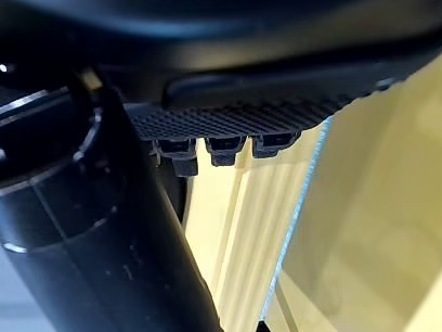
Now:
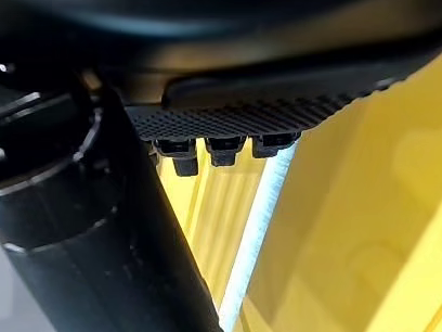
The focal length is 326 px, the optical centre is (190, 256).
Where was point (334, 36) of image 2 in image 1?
on the gripper
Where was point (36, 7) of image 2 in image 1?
on the gripper
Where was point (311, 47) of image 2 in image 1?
on the gripper
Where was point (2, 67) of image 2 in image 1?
on the gripper
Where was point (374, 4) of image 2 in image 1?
on the gripper
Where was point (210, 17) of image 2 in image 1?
on the gripper
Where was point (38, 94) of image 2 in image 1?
on the gripper
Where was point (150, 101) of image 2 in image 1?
on the gripper
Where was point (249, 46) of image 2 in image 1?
on the gripper
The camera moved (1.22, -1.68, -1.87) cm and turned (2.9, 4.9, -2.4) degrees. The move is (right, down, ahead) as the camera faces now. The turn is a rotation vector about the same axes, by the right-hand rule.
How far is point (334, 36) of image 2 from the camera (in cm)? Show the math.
In image 1: it moves with the camera, so can't triangulate
Depth by eye ≈ 5.0 cm
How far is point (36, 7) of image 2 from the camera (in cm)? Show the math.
In image 1: it moves with the camera, so can't triangulate
Depth by eye ≈ 4.4 cm
